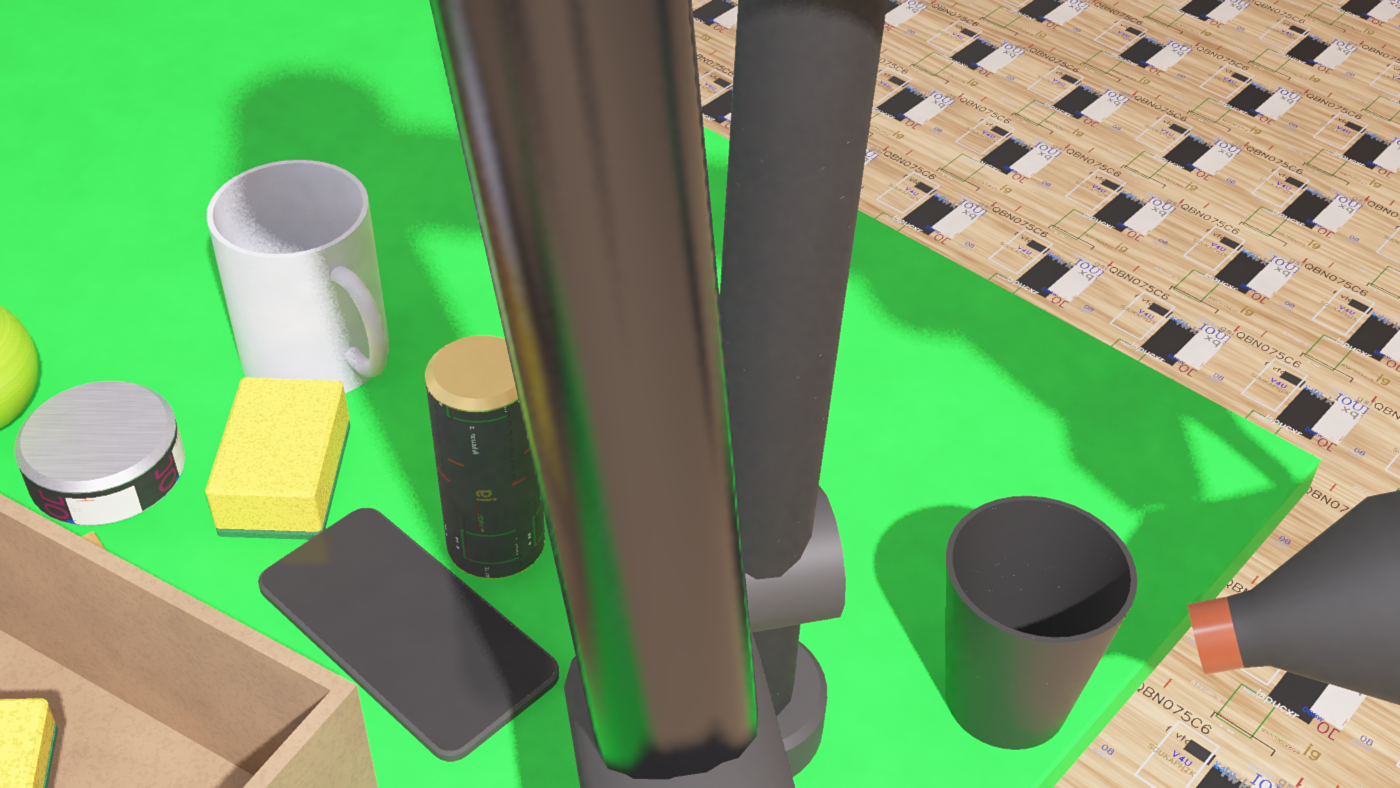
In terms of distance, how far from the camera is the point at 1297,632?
0.651m

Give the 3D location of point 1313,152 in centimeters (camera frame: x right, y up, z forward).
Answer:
(92.6, 36.4, 247.6)

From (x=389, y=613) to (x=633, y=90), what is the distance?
1.747 feet

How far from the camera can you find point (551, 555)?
88.6 cm

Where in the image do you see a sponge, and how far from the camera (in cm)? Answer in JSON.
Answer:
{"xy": [279, 459], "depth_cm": 88.1}

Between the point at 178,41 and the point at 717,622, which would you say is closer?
the point at 717,622

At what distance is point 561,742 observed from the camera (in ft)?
2.630

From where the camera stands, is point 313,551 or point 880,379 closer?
point 313,551

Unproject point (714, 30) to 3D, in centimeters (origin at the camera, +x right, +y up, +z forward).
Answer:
(2.4, 59.3, 267.9)

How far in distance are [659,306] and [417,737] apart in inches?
17.60

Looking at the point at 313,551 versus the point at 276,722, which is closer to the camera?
the point at 276,722

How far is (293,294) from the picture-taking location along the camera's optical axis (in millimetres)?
909

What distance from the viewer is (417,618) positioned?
84.3 cm

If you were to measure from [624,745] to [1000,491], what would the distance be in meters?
0.427

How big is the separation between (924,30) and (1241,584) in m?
1.185

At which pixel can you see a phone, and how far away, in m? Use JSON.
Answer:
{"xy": [409, 632], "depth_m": 0.837}

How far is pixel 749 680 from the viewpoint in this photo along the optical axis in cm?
55.5

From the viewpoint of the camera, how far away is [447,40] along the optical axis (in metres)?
0.366

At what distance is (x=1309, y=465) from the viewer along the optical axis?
94.9 cm
